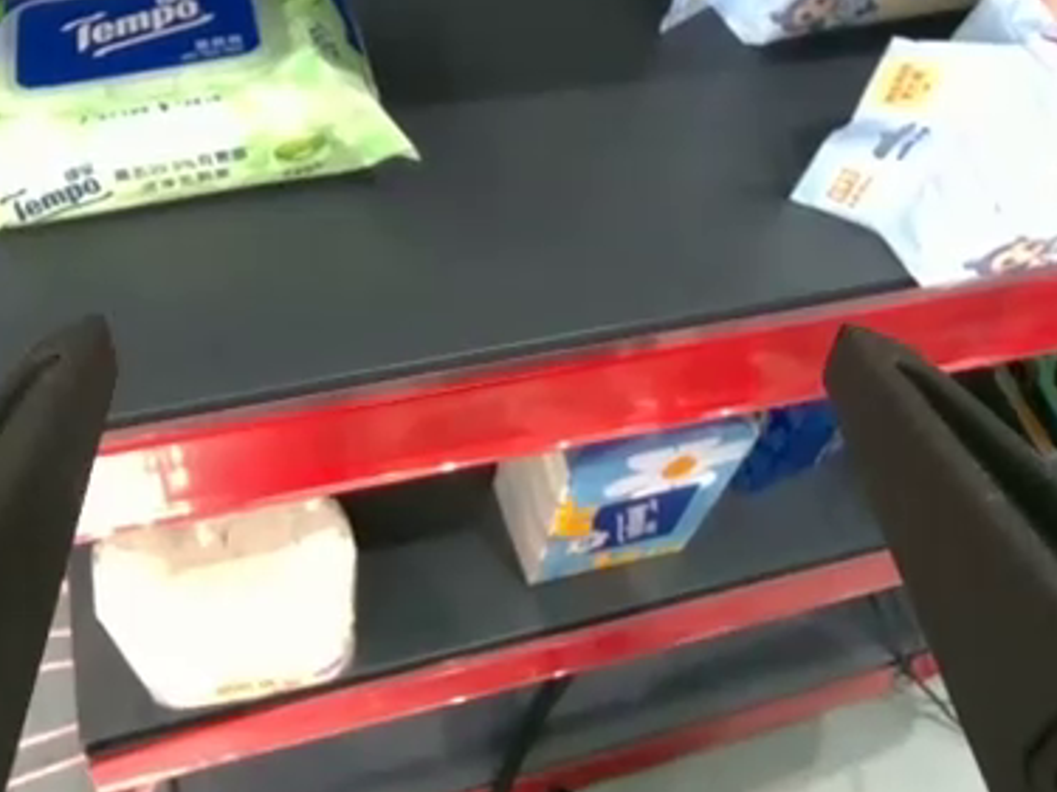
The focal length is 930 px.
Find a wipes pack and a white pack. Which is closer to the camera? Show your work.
Wipes pack: at (156, 97), depth ≈ 36.0 cm
White pack: at (226, 604), depth ≈ 58.0 cm
Compare the depths: 36.0 < 58.0
Answer: wipes pack
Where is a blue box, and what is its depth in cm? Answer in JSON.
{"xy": [635, 494], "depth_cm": 64.1}
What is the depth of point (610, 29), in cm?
47.4
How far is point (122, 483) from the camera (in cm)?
34.4
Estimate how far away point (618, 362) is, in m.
0.37
